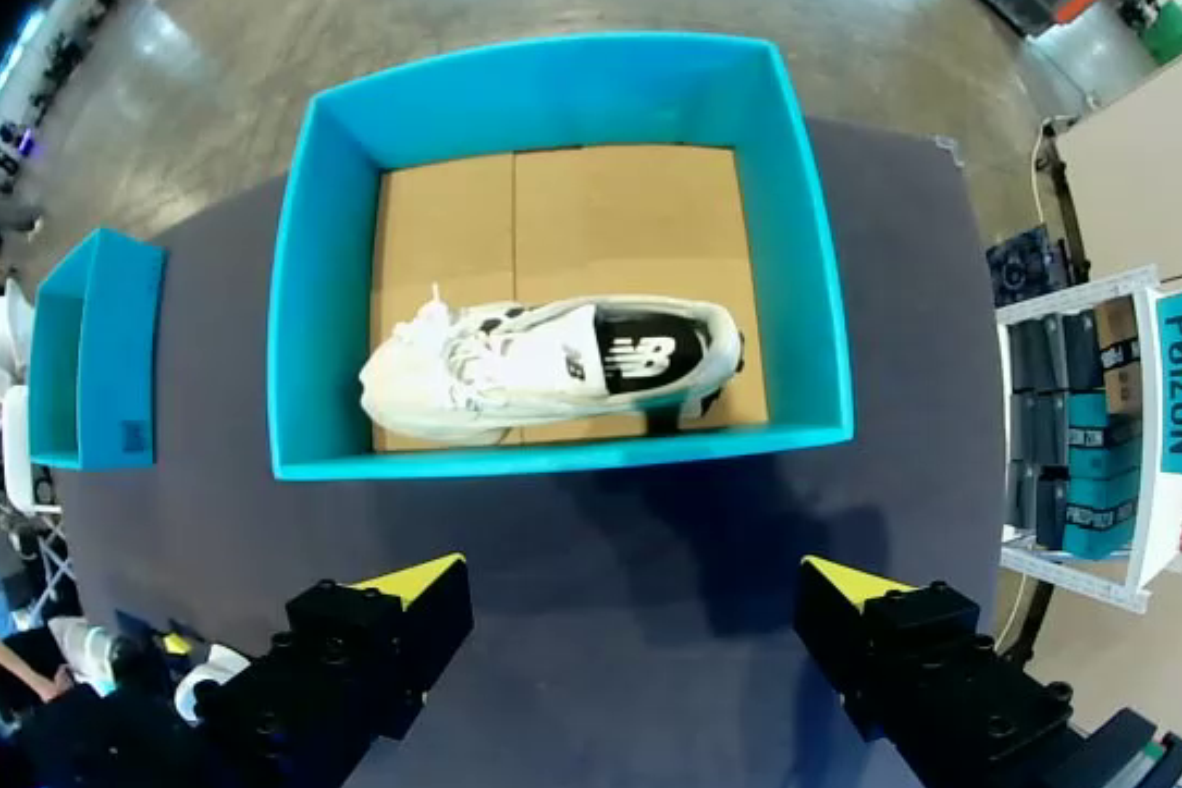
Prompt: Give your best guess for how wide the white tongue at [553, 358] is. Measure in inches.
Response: That'd be about 1.7 in.

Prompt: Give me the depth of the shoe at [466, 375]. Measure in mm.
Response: 287 mm.

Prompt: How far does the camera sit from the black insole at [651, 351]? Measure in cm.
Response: Around 33.5 cm.

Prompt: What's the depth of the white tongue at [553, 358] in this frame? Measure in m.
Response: The white tongue at [553, 358] sits about 0.272 m away.

